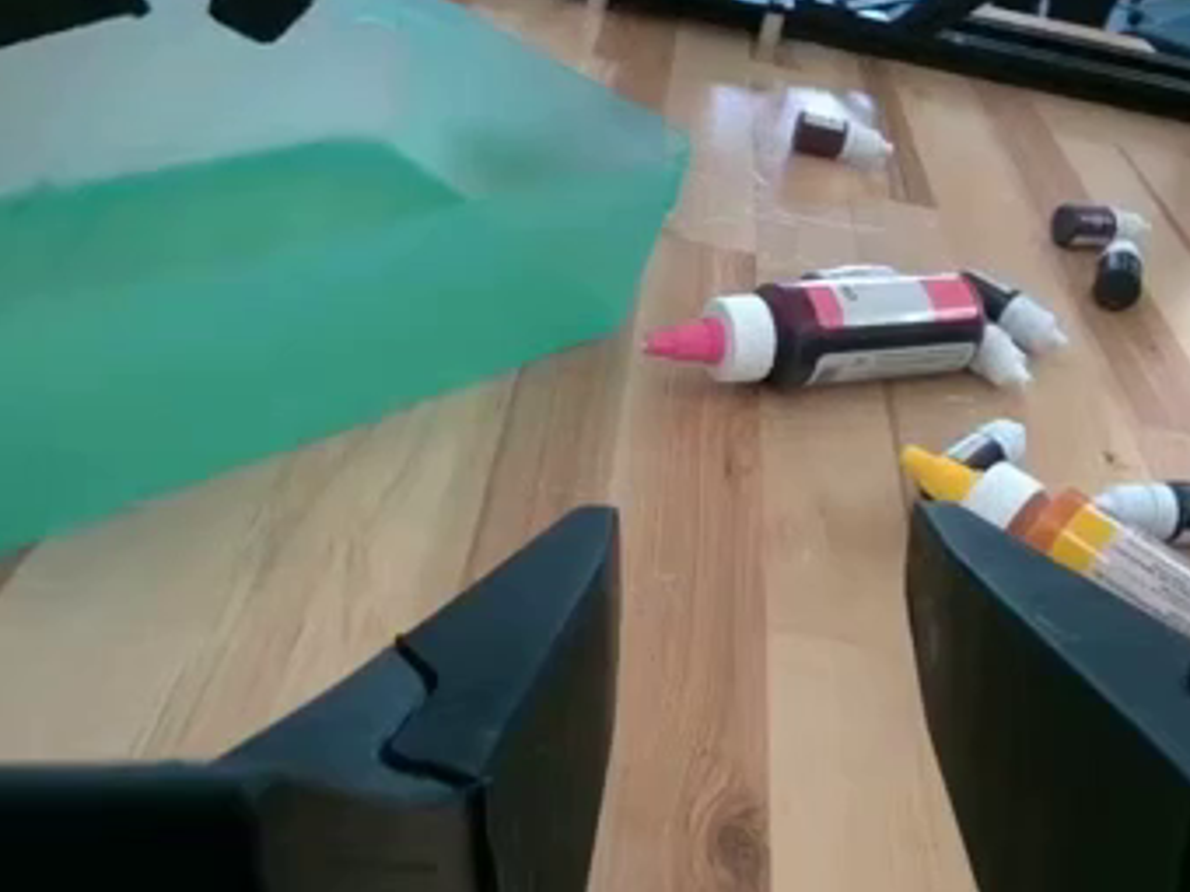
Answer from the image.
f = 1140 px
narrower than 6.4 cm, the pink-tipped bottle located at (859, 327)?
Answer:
yes
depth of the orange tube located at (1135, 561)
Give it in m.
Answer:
0.287 m
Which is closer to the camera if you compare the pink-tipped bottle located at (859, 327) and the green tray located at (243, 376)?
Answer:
the green tray
